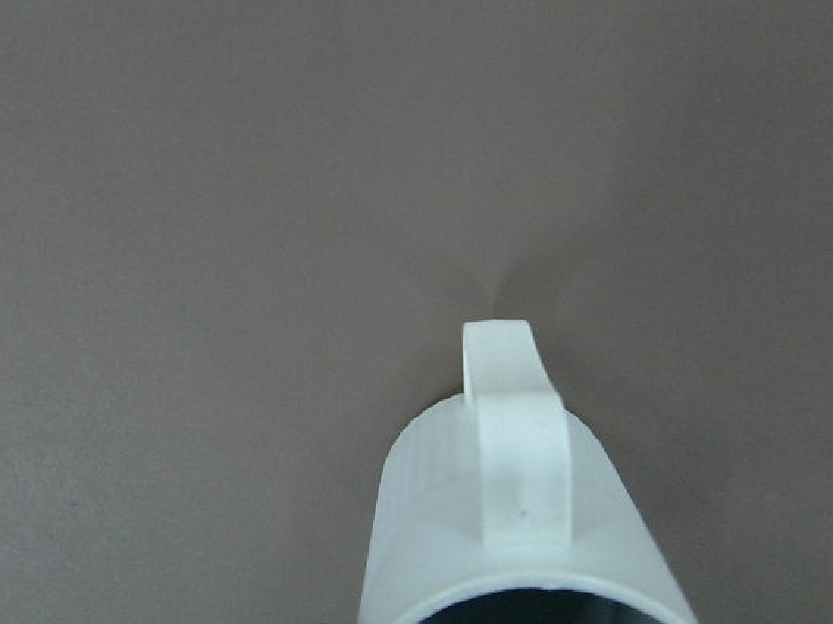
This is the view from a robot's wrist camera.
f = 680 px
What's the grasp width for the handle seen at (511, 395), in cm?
1.8 cm
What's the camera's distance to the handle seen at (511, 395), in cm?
14.7 cm
